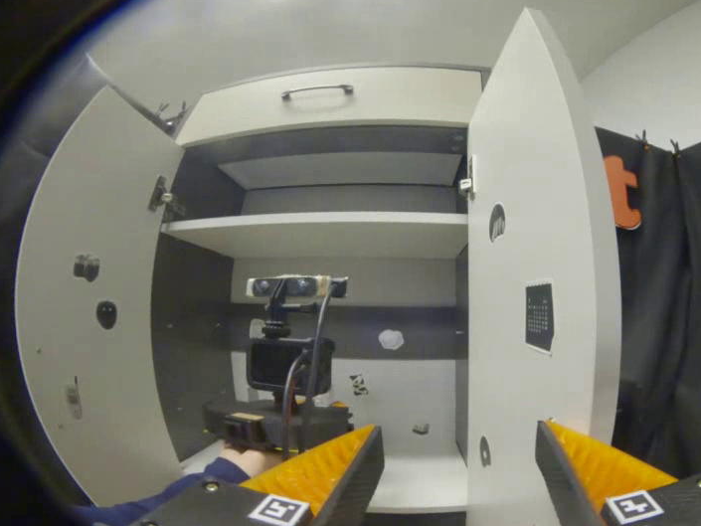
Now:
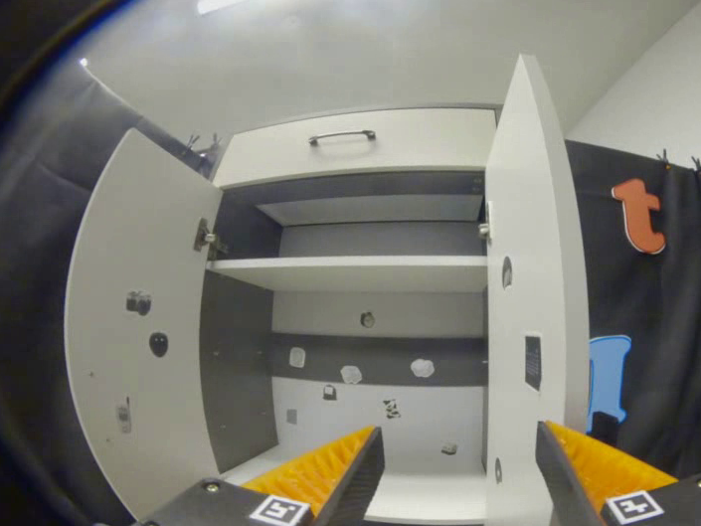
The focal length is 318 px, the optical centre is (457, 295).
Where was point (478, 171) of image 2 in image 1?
[460, 127]
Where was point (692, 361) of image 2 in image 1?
[665, 340]
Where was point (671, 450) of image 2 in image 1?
[644, 433]
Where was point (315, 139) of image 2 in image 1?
[288, 94]
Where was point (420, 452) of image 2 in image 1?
[389, 432]
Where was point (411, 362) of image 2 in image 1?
[378, 333]
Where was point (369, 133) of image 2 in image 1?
[346, 87]
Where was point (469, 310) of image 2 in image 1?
[441, 278]
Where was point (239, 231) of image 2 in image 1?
[198, 192]
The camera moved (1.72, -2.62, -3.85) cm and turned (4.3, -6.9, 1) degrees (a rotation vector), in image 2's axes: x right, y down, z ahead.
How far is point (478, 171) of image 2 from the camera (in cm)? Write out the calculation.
In image 1: (460, 127)
Lens distortion: too large to triangulate
Depth by eye ≈ 45.5 cm
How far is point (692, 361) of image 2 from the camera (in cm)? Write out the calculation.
In image 1: (665, 340)
Lens distortion: too large to triangulate
Depth by eye ≈ 73.8 cm
